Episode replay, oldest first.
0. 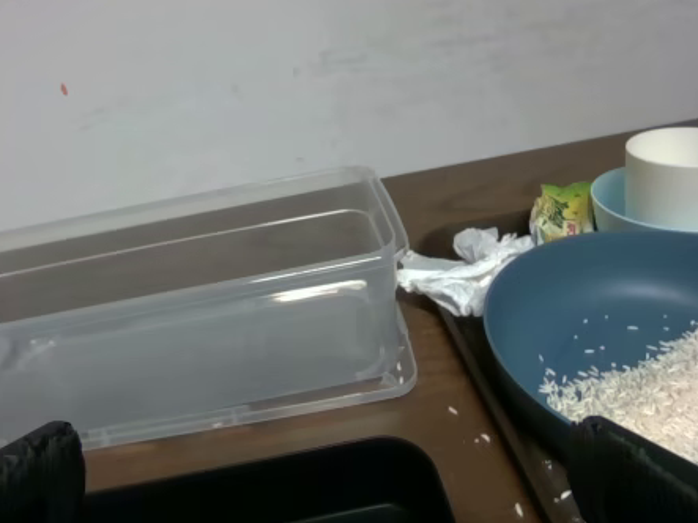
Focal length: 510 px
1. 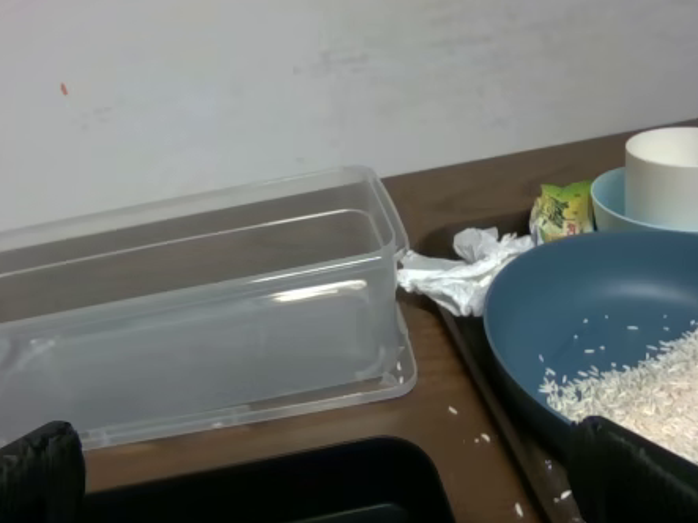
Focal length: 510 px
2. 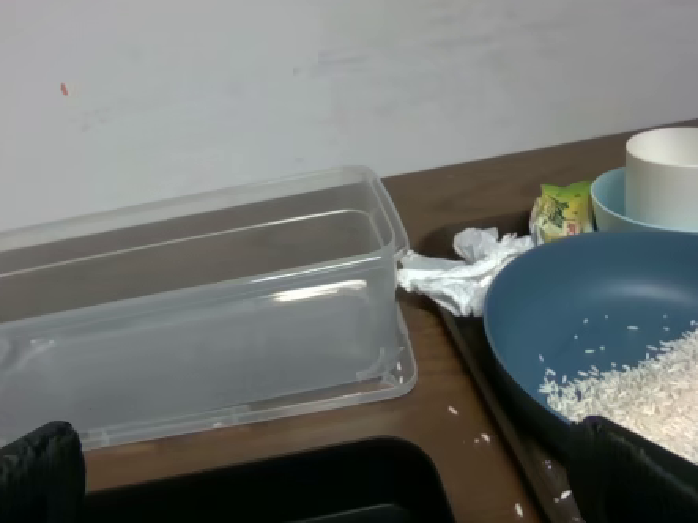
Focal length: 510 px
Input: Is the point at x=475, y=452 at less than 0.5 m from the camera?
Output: Yes
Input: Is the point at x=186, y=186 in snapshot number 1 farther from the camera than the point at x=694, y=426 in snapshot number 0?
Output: Yes
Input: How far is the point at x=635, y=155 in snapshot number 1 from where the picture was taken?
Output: 0.364 m
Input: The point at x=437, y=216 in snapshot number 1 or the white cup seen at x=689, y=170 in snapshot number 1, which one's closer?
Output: The white cup seen at x=689, y=170 in snapshot number 1
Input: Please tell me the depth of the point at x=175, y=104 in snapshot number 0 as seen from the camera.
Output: 0.544 m
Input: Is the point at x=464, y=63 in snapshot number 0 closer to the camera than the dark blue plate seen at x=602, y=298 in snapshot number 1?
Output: No
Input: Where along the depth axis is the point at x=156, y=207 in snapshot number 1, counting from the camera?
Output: 0.385 m
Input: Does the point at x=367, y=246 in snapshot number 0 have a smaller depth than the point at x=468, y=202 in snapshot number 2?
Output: Yes
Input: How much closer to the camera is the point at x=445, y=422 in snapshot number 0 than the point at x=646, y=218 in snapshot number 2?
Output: 0.072 m
